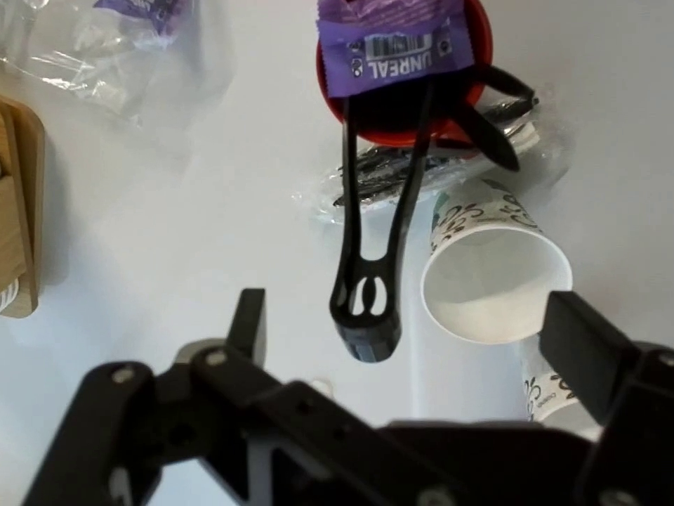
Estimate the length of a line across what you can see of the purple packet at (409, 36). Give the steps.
Physical size ≈ 7.0 cm
Endpoints: (321, 50), (467, 28)
Size in the image = √((467 − 321)² + (50 − 28)²) = 148 px
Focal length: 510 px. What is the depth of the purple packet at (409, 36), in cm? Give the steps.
Distance from the camera = focal length × physical size ÷ size in the image = 510 × 7.0 ÷ 148 = 24.1 cm
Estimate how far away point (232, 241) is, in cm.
46.1
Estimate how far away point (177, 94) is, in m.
0.398
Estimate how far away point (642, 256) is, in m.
0.410
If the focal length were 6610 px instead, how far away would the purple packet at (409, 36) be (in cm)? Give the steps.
Distance from the camera = focal length × physical size ÷ size in the image = 6610 × 7.0 ÷ 148 = 312.6 cm
